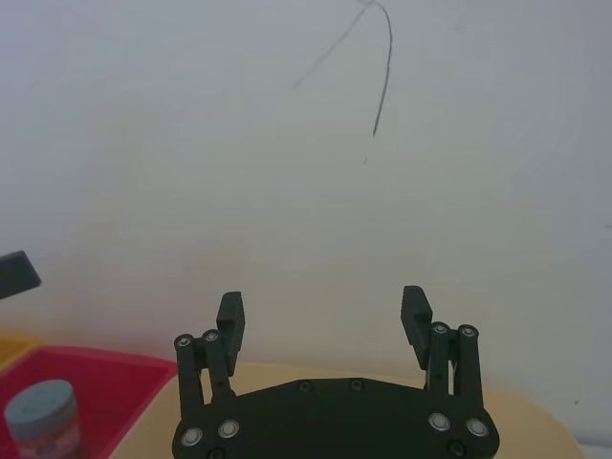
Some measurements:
Could you estimate how far the point at (520, 396) is from the camera in mm? Leave out the unit.
364
Could you estimate how far the point at (563, 284) is from the camera in mm? Leave out the unit.
321
Could you estimate how far the point at (215, 426) is from the camera in mm? Leave out the unit.
105
Could you estimate how far the point at (229, 16) is from the camera in mm? Leave out the unit.
298
Could you estimate how far the point at (119, 232) is from the camera in mm? Leave out the unit.
403
Could you estimate how far the point at (218, 65) is from the camera in mm? Leave out the unit.
315
How far from the camera would you say the point at (36, 354) is in mm? Leave out the unit.
404
